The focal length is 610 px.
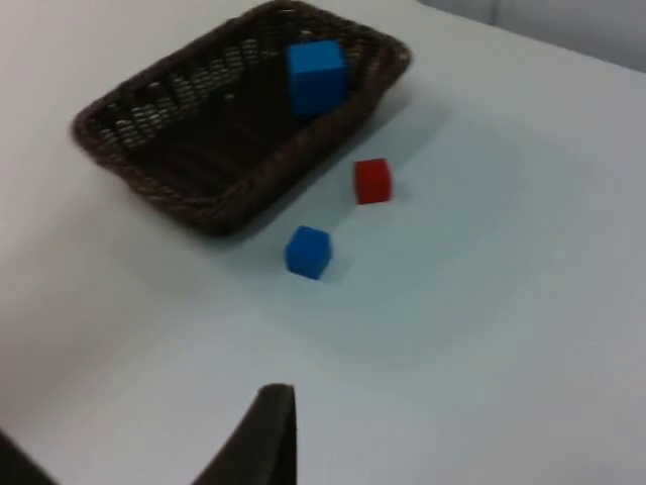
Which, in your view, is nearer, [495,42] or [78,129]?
[78,129]

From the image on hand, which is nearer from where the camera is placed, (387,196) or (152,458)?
(152,458)

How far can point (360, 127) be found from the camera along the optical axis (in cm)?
62.0

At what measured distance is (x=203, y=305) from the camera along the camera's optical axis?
0.486 m

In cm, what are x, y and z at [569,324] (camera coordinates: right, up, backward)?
(18.5, -4.8, -46.2)

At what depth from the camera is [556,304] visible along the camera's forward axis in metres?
0.475

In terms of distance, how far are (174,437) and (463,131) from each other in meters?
0.402

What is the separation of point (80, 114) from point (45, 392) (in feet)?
0.815

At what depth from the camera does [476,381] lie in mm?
433

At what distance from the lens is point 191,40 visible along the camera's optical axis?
756 mm

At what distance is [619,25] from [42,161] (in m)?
0.636

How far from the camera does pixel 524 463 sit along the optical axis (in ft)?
1.289

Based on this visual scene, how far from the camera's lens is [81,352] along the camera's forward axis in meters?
0.461

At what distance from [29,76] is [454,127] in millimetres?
486

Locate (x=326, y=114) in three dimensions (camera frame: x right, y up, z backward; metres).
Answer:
(0.004, 0.127, -0.537)

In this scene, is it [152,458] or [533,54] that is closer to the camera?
[152,458]

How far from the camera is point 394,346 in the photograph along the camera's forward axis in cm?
45.4

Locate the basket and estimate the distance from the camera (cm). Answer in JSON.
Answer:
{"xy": [233, 207], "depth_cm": 48.1}
